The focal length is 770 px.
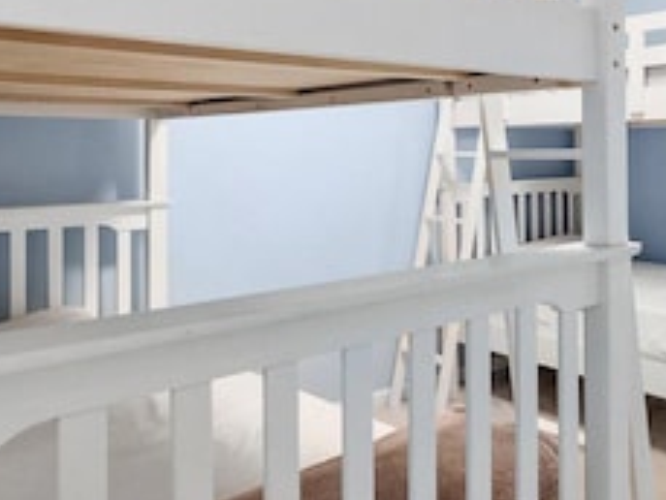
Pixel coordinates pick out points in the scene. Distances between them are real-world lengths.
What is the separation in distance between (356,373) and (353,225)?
7.89 ft

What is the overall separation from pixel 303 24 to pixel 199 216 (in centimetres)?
222

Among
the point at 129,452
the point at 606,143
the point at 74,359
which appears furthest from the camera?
the point at 129,452

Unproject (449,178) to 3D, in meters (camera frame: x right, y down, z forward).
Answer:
(0.49, -0.29, 3.15)

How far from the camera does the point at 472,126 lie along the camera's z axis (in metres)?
3.43

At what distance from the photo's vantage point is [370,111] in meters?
3.35

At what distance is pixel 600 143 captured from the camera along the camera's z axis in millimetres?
1182

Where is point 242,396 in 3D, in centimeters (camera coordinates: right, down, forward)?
(-18, 34, 204)

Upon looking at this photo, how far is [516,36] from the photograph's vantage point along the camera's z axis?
1045 millimetres

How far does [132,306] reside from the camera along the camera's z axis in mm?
2870

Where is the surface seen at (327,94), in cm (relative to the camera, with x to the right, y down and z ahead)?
(0, -36, 182)

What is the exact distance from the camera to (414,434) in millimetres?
1014

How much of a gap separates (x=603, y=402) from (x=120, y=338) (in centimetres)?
78

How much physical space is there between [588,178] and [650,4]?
9.77ft

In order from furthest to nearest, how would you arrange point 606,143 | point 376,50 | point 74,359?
1. point 606,143
2. point 376,50
3. point 74,359

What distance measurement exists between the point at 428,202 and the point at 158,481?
6.18 ft

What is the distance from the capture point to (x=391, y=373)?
3.61m

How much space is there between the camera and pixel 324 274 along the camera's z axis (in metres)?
3.28

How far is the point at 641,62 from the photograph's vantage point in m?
2.53

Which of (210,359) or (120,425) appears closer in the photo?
(210,359)

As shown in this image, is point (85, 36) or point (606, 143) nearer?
point (85, 36)

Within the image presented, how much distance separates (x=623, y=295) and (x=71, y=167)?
204 centimetres
